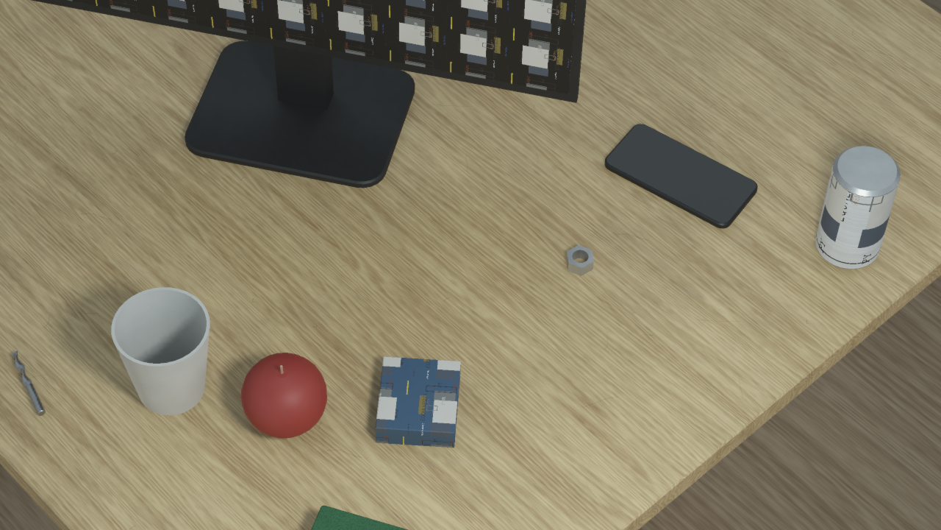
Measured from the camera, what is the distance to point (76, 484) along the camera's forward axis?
1.861 m

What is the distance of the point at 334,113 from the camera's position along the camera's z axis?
2141 millimetres

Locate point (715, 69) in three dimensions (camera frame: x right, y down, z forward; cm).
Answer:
(27.1, -21.5, 220.4)

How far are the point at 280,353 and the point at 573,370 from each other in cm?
28.9

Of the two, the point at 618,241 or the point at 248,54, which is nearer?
the point at 618,241

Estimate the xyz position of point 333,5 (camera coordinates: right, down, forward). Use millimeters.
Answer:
(-137, -260, 2002)

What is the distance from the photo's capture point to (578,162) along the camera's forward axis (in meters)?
2.117

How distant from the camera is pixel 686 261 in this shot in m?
2.036

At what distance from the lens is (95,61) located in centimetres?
219.6

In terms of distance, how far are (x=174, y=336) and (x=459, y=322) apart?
0.921 ft

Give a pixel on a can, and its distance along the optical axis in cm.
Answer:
(857, 207), 195.4 cm

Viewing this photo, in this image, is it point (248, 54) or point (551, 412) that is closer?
point (551, 412)

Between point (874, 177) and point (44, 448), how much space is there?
0.839m

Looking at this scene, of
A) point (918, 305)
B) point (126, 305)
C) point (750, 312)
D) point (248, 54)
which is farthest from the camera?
point (918, 305)

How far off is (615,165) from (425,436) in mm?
398

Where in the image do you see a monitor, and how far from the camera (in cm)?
[350,101], 215.2 cm

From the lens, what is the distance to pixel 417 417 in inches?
74.08

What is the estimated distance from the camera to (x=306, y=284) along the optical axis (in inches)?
79.15

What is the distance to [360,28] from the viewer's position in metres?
2.018
